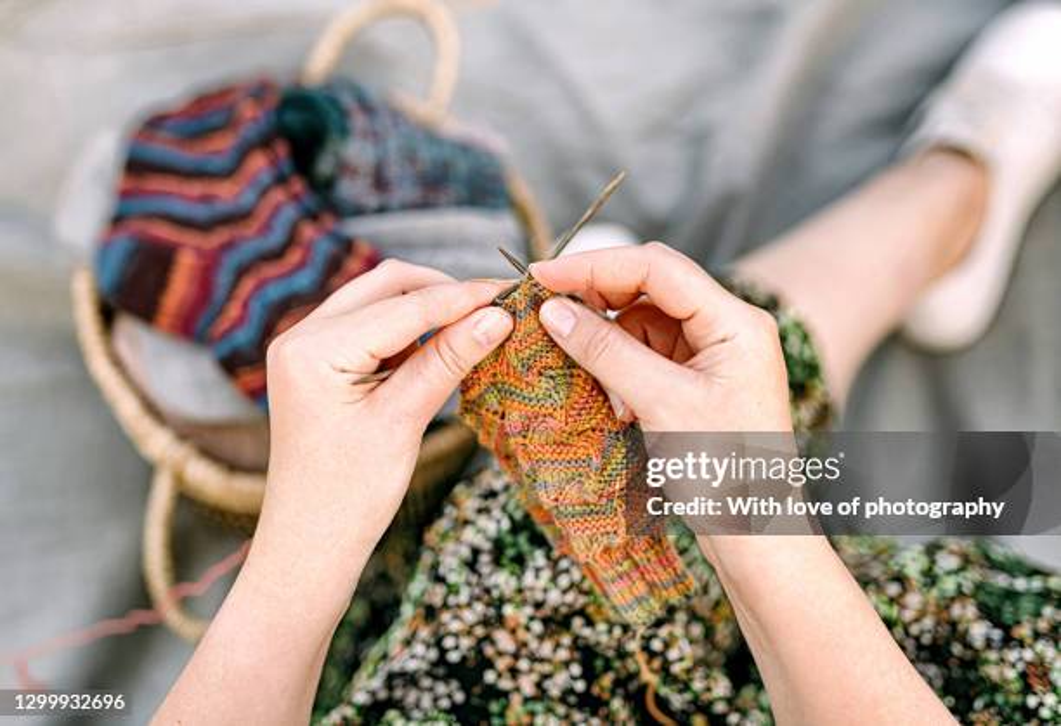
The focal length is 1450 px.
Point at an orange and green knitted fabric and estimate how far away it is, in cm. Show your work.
Position in the image: (572, 460)
Edges: (500, 304), (656, 615)
Size in the image = sqrt((656 - 500)**2 + (615 - 304)**2) = 348 px
True size ~ 14.5 cm
Depth = focal length * true size / size in the image = 1450 * 14.5 / 348 = 60.4 cm
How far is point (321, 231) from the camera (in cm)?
74.4
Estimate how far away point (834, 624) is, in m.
0.55
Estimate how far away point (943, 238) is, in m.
0.83
